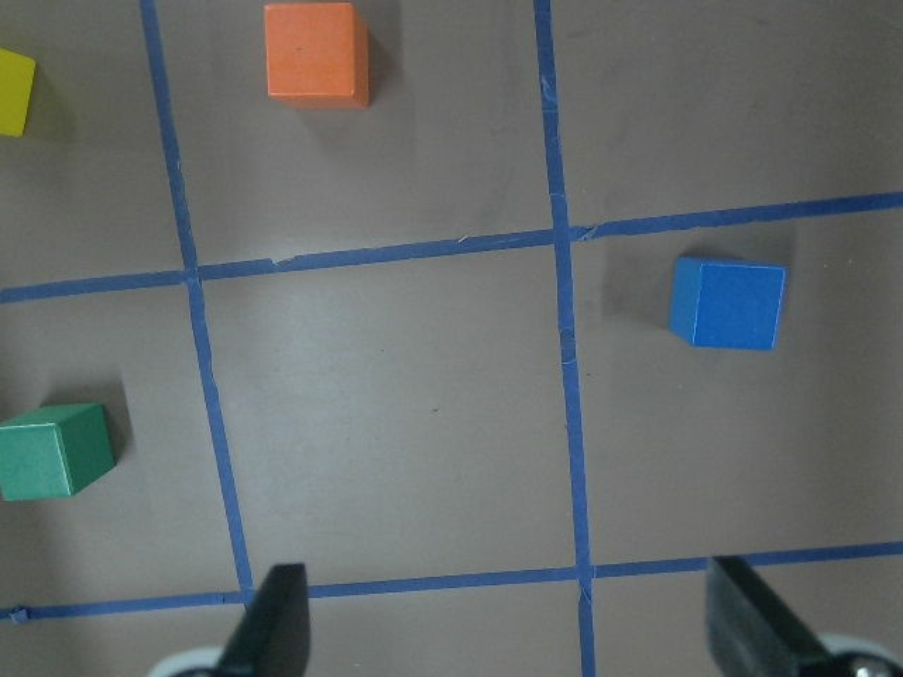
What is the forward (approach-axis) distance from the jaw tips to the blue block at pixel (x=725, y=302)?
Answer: 22.3 centimeters.
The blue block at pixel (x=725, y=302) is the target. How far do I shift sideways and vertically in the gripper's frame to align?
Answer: Right 14.3 centimeters; up 5.4 centimeters.
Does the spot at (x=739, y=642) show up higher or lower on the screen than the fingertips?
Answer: Lower.
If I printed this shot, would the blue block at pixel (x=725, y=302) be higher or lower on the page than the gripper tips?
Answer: Higher.
